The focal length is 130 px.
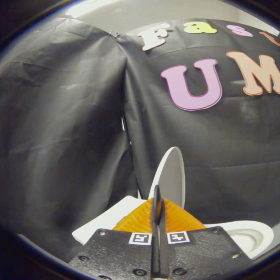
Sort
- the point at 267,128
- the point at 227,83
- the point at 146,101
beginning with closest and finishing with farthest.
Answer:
the point at 267,128 < the point at 227,83 < the point at 146,101

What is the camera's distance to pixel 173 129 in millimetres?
545

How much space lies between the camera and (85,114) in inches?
17.66

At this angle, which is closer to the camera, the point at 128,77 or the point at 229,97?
the point at 229,97

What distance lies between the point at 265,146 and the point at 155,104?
0.57 m

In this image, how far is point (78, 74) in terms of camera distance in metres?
0.44

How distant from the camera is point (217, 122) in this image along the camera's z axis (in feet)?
1.48

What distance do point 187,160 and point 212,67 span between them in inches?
21.38

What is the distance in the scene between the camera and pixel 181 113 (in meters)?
0.53

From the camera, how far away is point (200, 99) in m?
0.48

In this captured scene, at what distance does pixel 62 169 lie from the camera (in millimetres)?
345

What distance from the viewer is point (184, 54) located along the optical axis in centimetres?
49.6

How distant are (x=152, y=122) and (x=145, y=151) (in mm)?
164

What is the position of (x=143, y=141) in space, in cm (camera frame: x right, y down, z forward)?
(1.7, 0.7, 59.4)

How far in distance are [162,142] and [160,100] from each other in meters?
0.23

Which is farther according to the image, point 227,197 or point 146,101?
point 146,101

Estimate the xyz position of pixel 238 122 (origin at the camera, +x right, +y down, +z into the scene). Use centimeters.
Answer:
(40.5, -9.1, 40.1)

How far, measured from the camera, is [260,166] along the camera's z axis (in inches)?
13.36

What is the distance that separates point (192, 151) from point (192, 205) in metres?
0.32

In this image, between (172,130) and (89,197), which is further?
(172,130)

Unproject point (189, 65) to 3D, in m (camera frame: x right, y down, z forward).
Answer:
(0.230, -0.447, 0.494)

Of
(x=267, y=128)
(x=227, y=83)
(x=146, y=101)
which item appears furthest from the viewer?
(x=146, y=101)

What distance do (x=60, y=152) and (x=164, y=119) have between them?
18.25 inches
